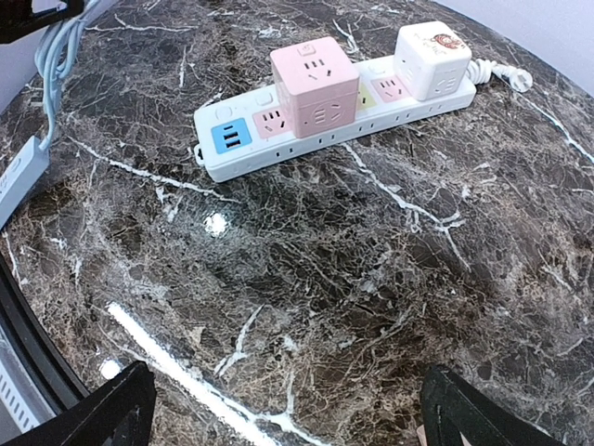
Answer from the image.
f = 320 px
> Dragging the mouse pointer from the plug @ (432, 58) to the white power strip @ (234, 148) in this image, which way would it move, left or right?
left
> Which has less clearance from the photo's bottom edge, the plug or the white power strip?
the white power strip
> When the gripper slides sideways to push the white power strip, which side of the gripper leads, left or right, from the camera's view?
left
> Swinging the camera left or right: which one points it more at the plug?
right
